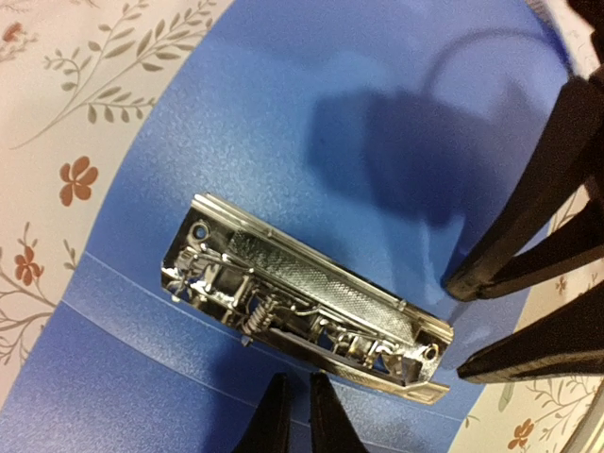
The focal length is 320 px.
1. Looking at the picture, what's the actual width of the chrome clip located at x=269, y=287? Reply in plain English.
The width across the chrome clip located at x=269, y=287 works out to 0.031 m.
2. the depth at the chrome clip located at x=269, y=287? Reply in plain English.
Relative to the camera, the chrome clip located at x=269, y=287 sits at a depth of 0.092 m.
